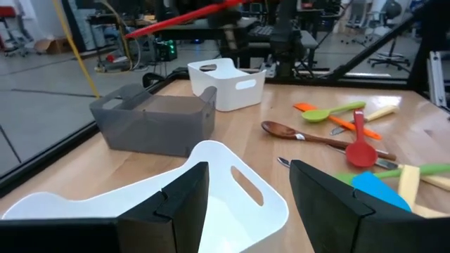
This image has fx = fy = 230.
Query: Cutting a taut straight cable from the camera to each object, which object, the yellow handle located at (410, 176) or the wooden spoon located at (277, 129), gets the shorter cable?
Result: The yellow handle.
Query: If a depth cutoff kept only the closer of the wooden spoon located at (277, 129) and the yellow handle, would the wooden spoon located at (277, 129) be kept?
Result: No.
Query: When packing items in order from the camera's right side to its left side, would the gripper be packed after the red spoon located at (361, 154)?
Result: Yes.
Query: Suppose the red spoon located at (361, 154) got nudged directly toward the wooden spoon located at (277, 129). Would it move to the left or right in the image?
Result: Left.
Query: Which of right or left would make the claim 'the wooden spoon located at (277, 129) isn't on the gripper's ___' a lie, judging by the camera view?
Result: Right.
